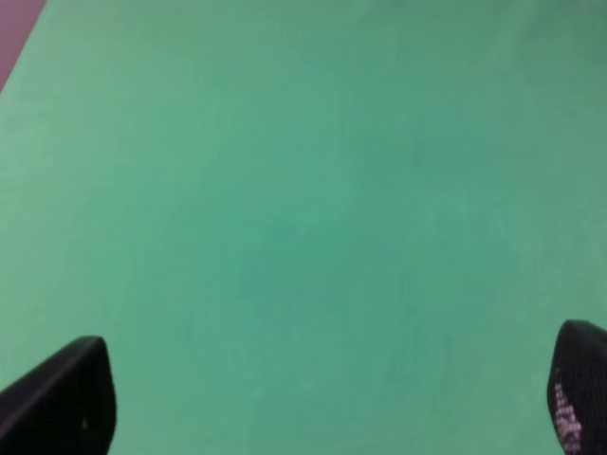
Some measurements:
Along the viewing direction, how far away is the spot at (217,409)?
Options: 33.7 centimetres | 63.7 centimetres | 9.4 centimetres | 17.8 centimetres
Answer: 33.7 centimetres
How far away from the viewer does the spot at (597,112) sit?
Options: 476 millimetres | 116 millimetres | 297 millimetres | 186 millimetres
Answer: 476 millimetres
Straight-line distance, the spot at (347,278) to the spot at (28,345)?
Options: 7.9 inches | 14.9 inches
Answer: 7.9 inches
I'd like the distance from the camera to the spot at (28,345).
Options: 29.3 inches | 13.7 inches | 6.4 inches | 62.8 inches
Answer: 13.7 inches
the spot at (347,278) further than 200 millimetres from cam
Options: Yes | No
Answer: Yes
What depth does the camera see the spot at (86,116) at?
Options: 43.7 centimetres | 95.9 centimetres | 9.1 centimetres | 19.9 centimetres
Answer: 43.7 centimetres
